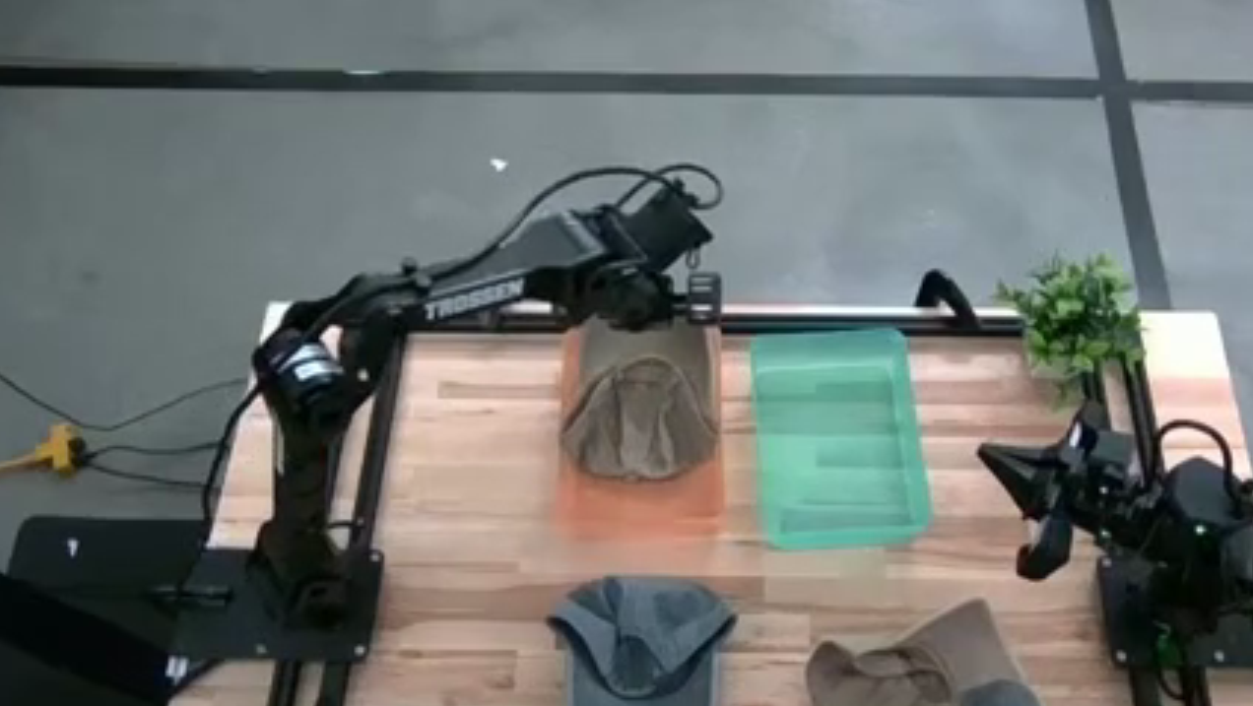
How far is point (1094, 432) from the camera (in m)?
0.902
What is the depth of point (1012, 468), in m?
0.890
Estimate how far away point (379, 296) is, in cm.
72.5
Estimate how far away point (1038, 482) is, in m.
0.872
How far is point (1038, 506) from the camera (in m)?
0.878
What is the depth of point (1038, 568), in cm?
85.4
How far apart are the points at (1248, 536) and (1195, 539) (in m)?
0.081
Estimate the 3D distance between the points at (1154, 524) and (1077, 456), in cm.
9.2
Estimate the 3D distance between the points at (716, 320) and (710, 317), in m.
0.008
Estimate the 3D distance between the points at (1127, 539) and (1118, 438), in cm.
10.0
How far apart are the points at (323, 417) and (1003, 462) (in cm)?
60.1
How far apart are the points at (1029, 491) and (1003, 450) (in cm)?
4.7
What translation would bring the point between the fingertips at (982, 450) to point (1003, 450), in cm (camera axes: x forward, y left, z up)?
-0.8, -1.8, 0.0
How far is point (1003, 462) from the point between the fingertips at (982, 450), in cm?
2.5
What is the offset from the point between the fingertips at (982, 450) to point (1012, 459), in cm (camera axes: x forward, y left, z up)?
-1.5, -2.4, -0.9
